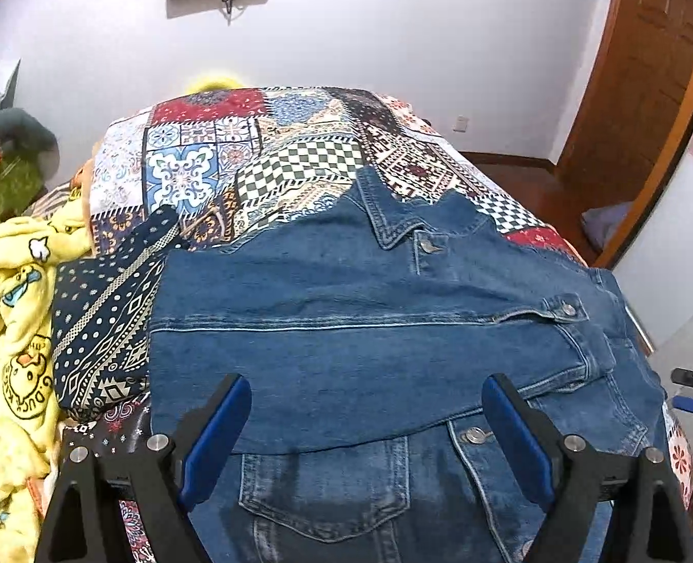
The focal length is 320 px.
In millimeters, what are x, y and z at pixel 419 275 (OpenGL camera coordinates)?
(73, 7, -312)

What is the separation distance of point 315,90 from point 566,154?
1.933 meters

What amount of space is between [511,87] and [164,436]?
2.032 meters

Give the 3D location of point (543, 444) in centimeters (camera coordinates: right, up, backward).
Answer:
(5.1, -4.2, -6.2)

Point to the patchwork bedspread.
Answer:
(243, 156)

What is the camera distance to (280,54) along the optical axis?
1063mm

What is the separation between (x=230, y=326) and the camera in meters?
0.250

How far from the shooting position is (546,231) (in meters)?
0.428

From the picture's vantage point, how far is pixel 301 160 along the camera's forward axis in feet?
1.465

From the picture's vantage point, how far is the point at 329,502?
166 millimetres

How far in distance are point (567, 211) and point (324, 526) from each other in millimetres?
1989

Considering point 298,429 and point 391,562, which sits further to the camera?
point 298,429

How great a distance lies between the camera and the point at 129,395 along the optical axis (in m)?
0.235

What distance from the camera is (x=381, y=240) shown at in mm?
325

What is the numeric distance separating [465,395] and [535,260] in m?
0.227

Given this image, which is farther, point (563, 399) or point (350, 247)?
point (350, 247)

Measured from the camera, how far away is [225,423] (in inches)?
3.28

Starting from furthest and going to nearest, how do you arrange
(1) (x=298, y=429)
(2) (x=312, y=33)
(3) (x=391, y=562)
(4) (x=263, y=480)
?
(2) (x=312, y=33) > (1) (x=298, y=429) > (4) (x=263, y=480) > (3) (x=391, y=562)
